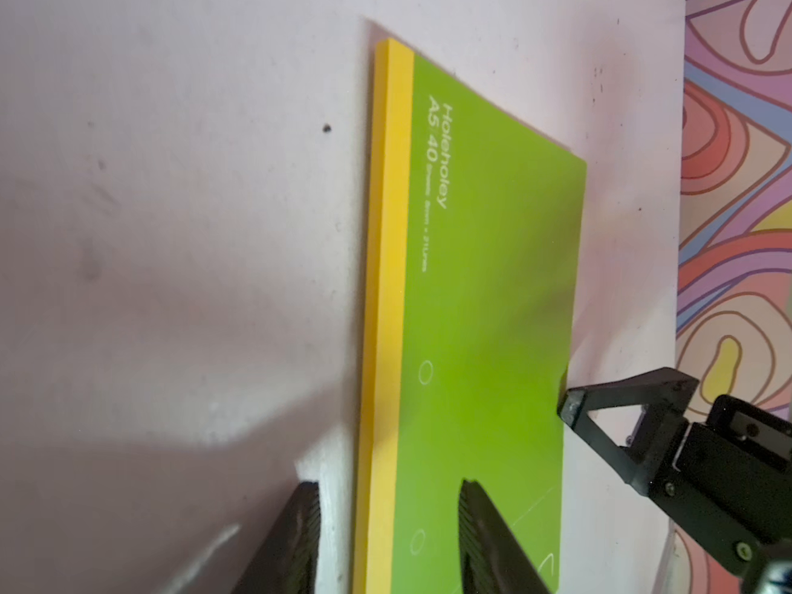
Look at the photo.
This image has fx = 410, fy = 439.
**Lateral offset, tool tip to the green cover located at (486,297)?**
About 1.4 inches to the right, I think.

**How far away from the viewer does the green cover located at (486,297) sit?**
About 5.8 inches.

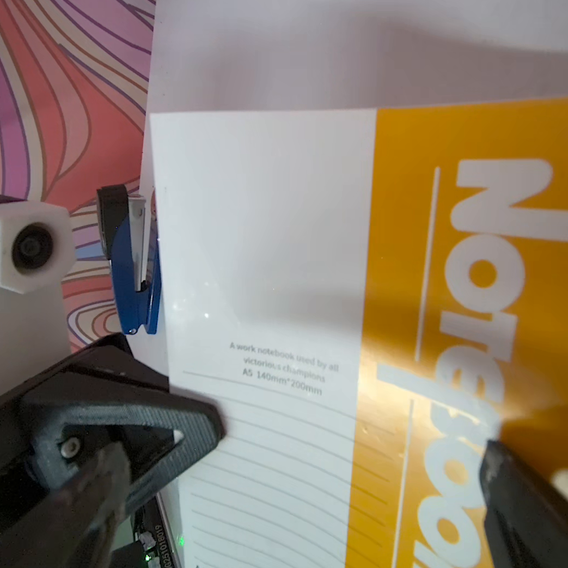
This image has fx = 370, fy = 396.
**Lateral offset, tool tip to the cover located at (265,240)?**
About 0.6 inches to the left, I think.

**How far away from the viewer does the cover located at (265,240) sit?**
About 4.8 inches.

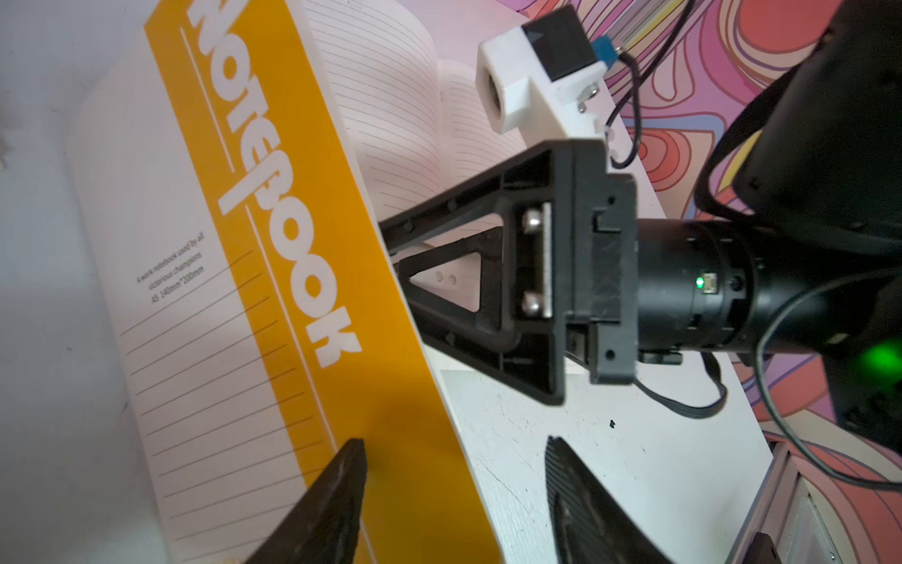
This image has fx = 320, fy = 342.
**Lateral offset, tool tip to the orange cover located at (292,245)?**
About 2.0 inches to the left, I think.

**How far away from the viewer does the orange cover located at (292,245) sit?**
About 4.0 inches.

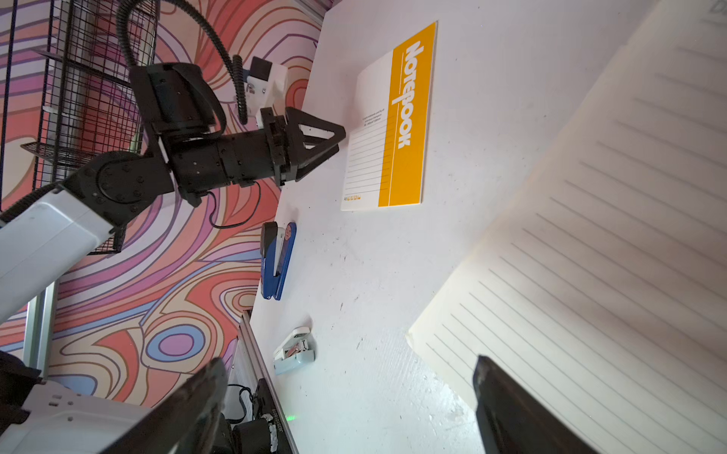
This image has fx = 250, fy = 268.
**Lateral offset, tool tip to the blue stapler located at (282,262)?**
About 5.8 inches to the left, I think.

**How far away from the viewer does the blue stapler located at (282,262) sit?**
About 20.1 inches.

